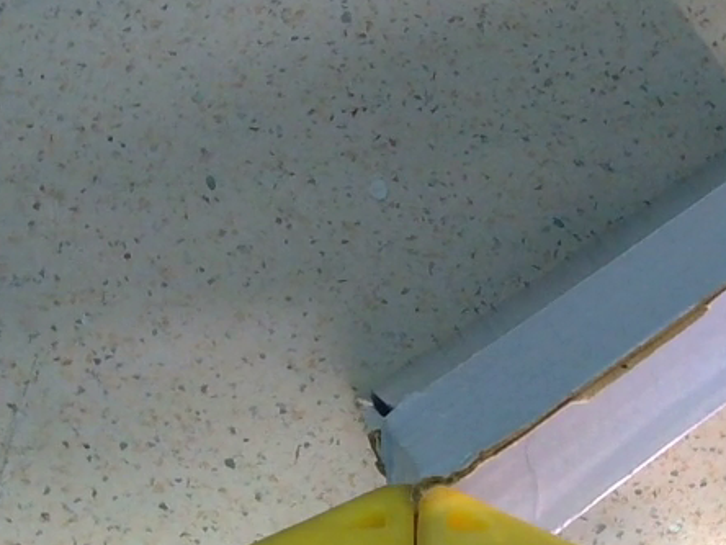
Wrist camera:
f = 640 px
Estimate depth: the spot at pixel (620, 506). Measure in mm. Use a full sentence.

The camera's distance to the spot at pixel (620, 506) comes out to 236 mm.

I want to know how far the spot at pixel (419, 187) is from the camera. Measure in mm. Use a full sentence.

The camera sees the spot at pixel (419, 187) at a depth of 250 mm.

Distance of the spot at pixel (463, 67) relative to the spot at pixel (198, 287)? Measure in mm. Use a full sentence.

The distance separating the spot at pixel (198, 287) and the spot at pixel (463, 67) is roughly 135 mm.

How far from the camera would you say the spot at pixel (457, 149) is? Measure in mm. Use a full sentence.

Measured from the camera, the spot at pixel (457, 149) is 252 mm away.

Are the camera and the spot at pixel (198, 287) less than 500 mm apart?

yes

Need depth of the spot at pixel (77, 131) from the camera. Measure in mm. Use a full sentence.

Along the camera's viewing axis, the spot at pixel (77, 131) is 249 mm out.

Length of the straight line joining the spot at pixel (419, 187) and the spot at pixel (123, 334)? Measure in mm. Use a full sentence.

In the real scene, the spot at pixel (419, 187) and the spot at pixel (123, 334) are separated by 124 mm, point to point.

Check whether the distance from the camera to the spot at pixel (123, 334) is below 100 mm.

no

